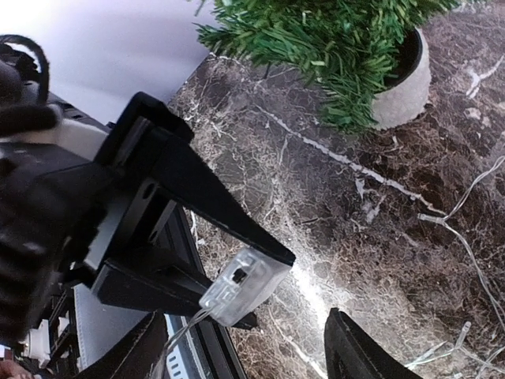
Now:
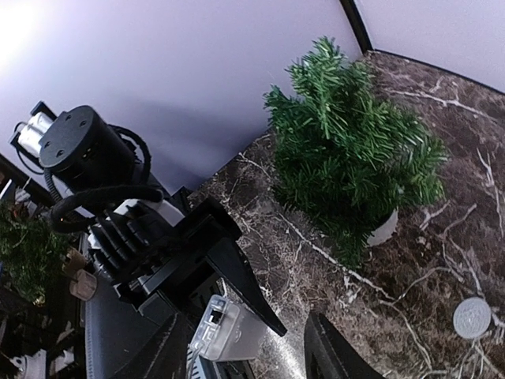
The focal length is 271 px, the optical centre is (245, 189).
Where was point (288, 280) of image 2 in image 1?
[271, 195]
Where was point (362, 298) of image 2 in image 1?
[389, 214]
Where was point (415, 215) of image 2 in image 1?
[456, 78]
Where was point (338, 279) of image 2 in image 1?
[347, 185]
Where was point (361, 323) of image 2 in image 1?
[391, 257]
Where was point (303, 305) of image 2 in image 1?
[295, 232]
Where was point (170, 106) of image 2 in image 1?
[116, 14]
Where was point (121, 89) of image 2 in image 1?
[57, 10]
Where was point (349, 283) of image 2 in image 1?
[366, 189]
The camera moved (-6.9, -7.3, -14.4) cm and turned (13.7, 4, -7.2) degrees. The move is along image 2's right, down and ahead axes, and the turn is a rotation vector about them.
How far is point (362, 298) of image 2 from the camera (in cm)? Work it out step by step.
In image 1: (389, 214)
Lens distortion: too large to triangulate
Depth: about 34.5 cm
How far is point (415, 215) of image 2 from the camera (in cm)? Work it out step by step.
In image 1: (456, 78)
Lens distortion: too large to triangulate
Depth: about 36.6 cm
